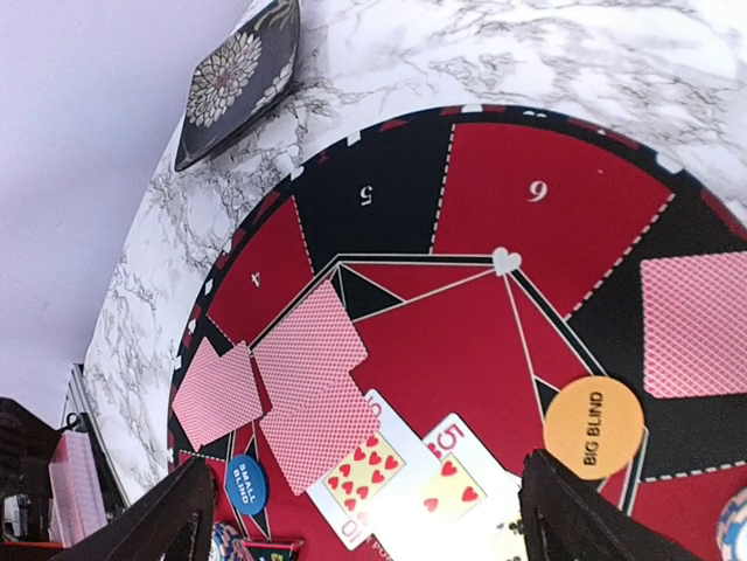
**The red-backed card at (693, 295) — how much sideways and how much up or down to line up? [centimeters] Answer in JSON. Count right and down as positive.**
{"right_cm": 15.4, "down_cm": -1.7}

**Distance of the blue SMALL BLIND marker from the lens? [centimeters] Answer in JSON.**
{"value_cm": 26.6}

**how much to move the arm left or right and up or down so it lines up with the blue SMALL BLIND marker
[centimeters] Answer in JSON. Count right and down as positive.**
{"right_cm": -8.8, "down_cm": 17.3}

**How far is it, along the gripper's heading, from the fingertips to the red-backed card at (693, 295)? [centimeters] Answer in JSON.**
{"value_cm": 6.4}

